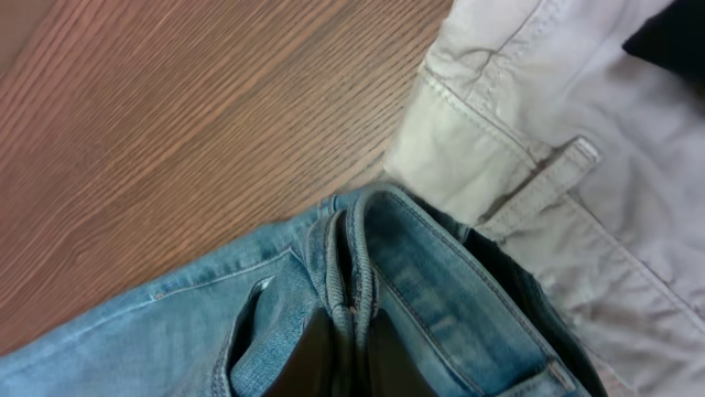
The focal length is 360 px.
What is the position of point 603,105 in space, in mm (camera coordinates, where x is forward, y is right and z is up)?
(121, 87, 31)

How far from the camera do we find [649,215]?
125 mm

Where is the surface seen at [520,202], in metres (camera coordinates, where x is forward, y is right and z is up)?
(0.142, 0.068, -0.002)

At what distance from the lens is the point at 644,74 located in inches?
4.47

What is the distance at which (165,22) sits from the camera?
251mm

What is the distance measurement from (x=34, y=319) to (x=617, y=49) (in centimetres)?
44.4

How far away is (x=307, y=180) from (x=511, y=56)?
0.450 ft

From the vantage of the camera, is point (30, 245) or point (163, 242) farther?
point (30, 245)

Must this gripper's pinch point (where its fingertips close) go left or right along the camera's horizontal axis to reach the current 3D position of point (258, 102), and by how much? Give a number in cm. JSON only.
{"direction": "left", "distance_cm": 5.9}

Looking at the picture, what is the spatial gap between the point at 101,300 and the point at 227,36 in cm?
23.0

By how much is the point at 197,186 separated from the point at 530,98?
0.702ft

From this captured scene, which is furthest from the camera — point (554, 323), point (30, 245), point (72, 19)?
point (30, 245)

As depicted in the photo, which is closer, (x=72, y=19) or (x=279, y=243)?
(x=279, y=243)

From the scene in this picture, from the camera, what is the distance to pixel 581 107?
0.408 feet

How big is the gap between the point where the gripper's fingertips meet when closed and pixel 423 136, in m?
0.079

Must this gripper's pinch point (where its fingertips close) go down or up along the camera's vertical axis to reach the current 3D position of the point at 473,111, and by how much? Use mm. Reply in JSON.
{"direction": "up", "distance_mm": 66}

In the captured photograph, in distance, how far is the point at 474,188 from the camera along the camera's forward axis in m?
0.146

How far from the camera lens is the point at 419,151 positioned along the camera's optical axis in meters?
0.142

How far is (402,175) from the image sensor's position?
14.8 centimetres

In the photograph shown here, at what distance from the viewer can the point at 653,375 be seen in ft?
0.445

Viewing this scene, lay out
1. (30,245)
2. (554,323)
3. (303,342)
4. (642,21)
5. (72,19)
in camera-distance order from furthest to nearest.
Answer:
(30,245) → (72,19) → (554,323) → (642,21) → (303,342)

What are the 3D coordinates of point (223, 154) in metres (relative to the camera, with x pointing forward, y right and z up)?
(0.244, -0.086, 0.029)

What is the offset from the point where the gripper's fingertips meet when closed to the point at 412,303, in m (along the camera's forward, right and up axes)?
(0.094, 0.034, -0.021)

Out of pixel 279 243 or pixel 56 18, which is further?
pixel 56 18

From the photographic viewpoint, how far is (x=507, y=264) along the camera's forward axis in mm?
175

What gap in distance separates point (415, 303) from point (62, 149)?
0.304m

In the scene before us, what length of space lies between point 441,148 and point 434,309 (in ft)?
0.294
